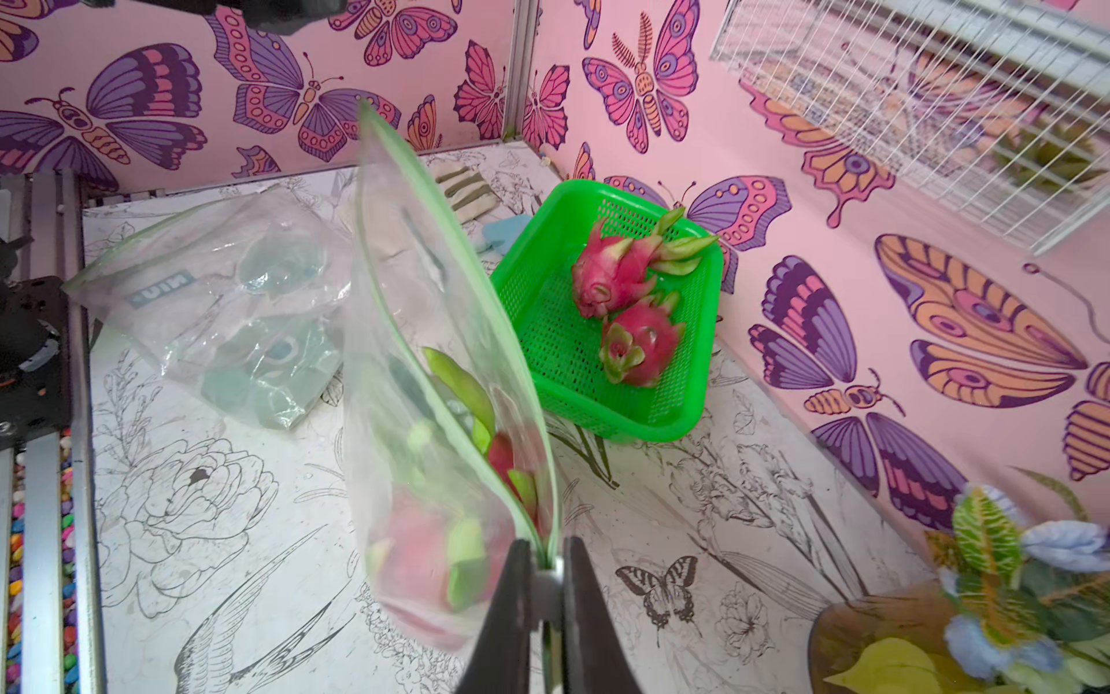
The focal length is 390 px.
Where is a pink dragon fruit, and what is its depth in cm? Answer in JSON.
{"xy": [642, 338], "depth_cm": 44.8}
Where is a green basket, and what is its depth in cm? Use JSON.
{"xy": [561, 338], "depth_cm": 54.6}
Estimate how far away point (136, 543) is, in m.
0.333
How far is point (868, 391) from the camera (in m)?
0.486
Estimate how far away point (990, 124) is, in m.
0.345
